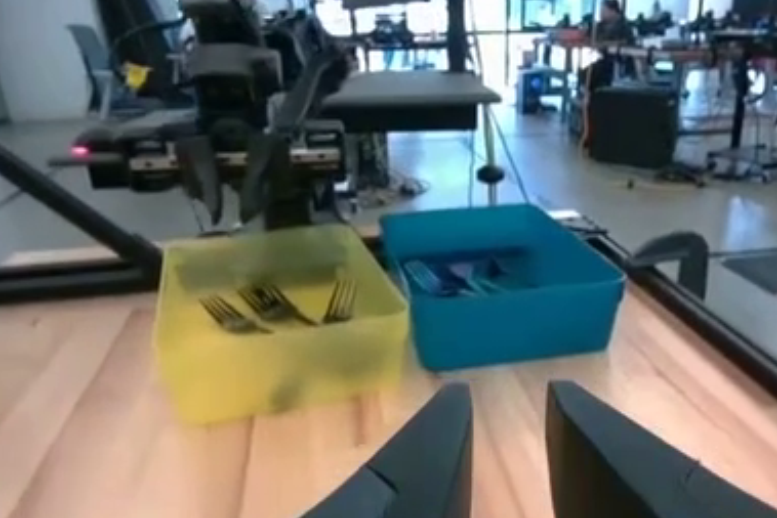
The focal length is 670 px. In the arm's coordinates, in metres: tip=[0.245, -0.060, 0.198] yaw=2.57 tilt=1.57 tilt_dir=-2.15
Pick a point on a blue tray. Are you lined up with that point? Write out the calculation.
Blue tray: at (536, 320)
Going straight down, the gripper lands: below the picture
Gap right in the picture ~ 0.056 m
Gap up in the picture ~ 0.406 m
Picture right, in the arm's axes = (cos(yaw), sin(yaw)) = (cos(2.57), sin(2.57)) = (-0.841, 0.541)
Picture up, in the arm's axes = (-sin(yaw), cos(yaw)) = (-0.541, -0.841)
Move = gap right * picture right + gap up * picture up = 0.056 * (-0.841, 0.541) + 0.406 * (-0.541, -0.841) = (-0.267, -0.311) m
Goal = tip + move = (0.245, -0.060) + (-0.267, -0.311) = (-0.022, -0.371) m
Length of the move = sqrt((-0.267)**2 + (-0.311)**2) = 0.410 m
Lined up (within 0.02 m)? 0.410 >= 0.02, so no
